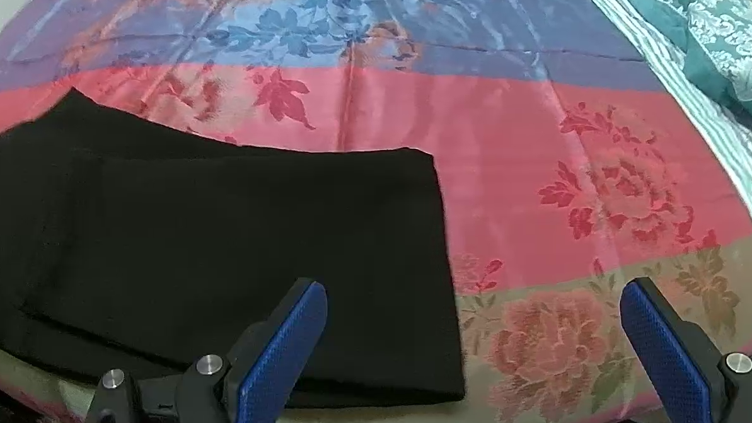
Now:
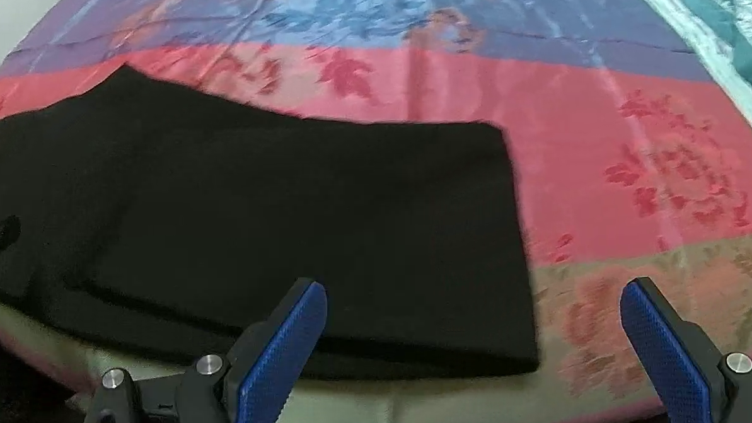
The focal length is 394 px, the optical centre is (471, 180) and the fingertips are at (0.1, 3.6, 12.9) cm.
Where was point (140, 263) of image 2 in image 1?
[95, 297]
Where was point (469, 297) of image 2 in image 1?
[394, 329]
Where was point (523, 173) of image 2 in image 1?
[453, 198]
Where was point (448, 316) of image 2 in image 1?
[373, 347]
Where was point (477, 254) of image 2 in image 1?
[402, 285]
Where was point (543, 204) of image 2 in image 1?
[472, 229]
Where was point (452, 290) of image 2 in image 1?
[377, 322]
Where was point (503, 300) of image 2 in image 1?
[428, 330]
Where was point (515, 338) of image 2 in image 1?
[440, 368]
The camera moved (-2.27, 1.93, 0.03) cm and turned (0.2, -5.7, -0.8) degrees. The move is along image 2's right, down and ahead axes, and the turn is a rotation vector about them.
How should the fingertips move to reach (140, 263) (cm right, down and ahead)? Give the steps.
Match in image 1: (95, 297)
Lens distortion: too large to triangulate
Depth by eye ≈ 17.7 cm
Right of the camera ≈ -20.8 cm
Down from the camera ≈ 5.2 cm
From the fingertips = (right, down, depth) − fingertips = (-20.8, 5.2, 17.7) − (0.1, 3.6, 12.9) = (-20.9, 1.6, 4.8) cm
Between the fingers? no
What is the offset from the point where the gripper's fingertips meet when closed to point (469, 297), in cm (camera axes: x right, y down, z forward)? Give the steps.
Match in image 1: (394, 329)
Lens distortion: too large to triangulate
Depth by eye ≈ 21.8 cm
Right of the camera ≈ -0.1 cm
Down from the camera ≈ 6.7 cm
From the fingertips = (right, down, depth) − fingertips = (-0.1, 6.7, 21.8) − (0.1, 3.6, 12.9) = (-0.2, 3.1, 8.9) cm
Between the fingers? no
